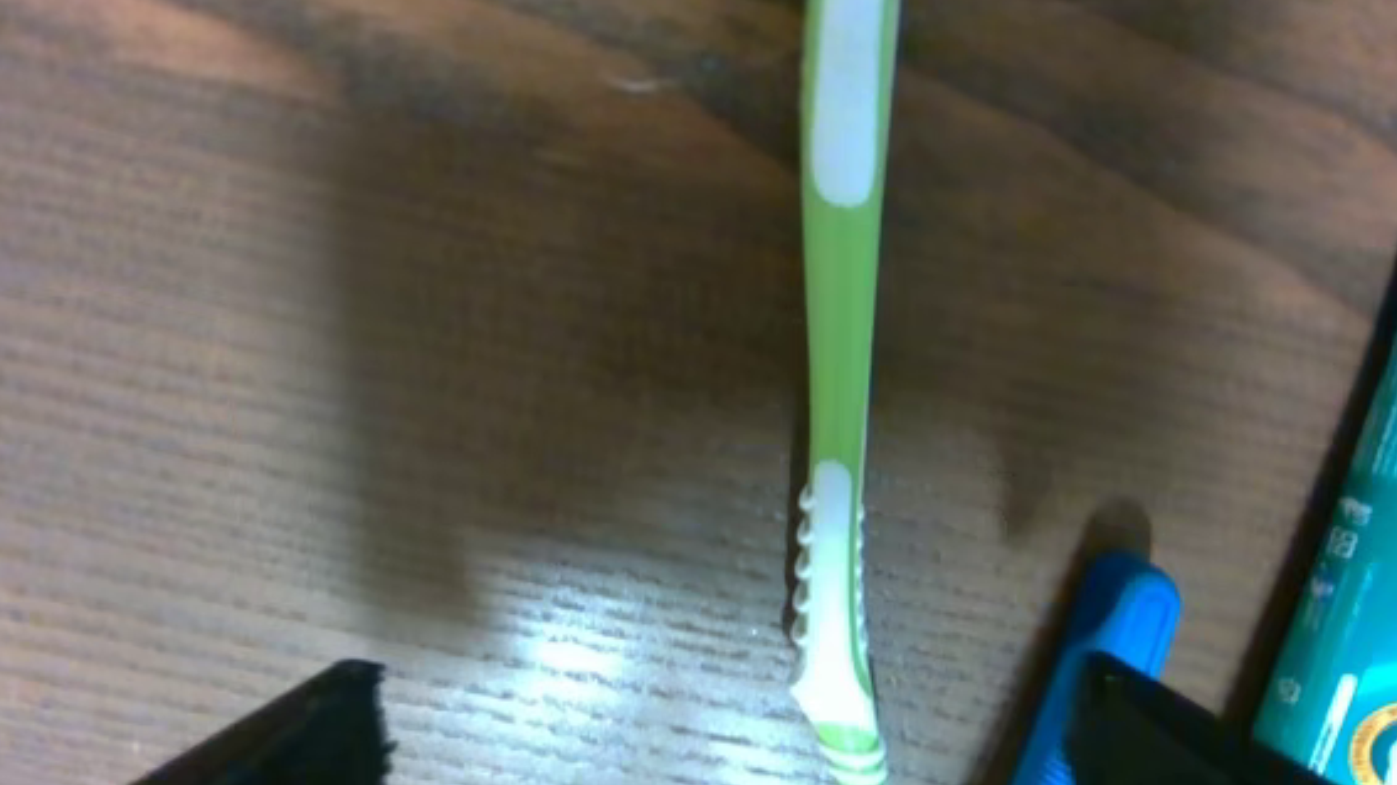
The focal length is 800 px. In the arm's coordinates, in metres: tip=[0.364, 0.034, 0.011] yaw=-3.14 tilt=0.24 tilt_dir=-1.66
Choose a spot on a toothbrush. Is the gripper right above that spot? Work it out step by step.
Toothbrush: pixel (852, 16)
Where the gripper would land: (696, 618)
Error right in the image: about 0.017 m
Error up in the image: about 0.079 m
Image right, in the arm's axes = (cos(yaw), sin(yaw)) = (cos(-3.14), sin(-3.14)) = (-1.000, -0.002)
Image up, in the arm's axes = (-sin(yaw), cos(yaw)) = (0.002, -1.000)
Move = error right * image right + error up * image up = 0.017 * (-1.000, -0.002) + 0.079 * (0.002, -1.000) = (-0.017, -0.079) m
Target = tip + move = (0.364, 0.034) + (-0.017, -0.079) = (0.347, -0.045) m
Distance to move = sqrt((-0.017)^2 + (-0.079)^2) = 0.081 m
Lined up (within 0.02 m)? 0.081 >= 0.02, so no
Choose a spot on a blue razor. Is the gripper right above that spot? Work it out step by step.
Blue razor: pixel (1126, 603)
Where the gripper would land: (696, 618)
Error right in the image: about 0.058 m
Error up in the image: about 0.007 m
Image right, in the arm's axes = (cos(yaw), sin(yaw)) = (cos(-3.14), sin(-3.14)) = (-1.000, -0.002)
Image up, in the arm's axes = (-sin(yaw), cos(yaw)) = (0.002, -1.000)
Move = error right * image right + error up * image up = 0.058 * (-1.000, -0.002) + 0.007 * (0.002, -1.000) = (-0.058, -0.007) m
Target = tip + move = (0.364, 0.034) + (-0.058, -0.007) = (0.306, 0.027) m
Distance to move = sqrt((-0.058)^2 + (-0.007)^2) = 0.058 m
Lined up (within 0.02 m)? 0.058 >= 0.02, so no
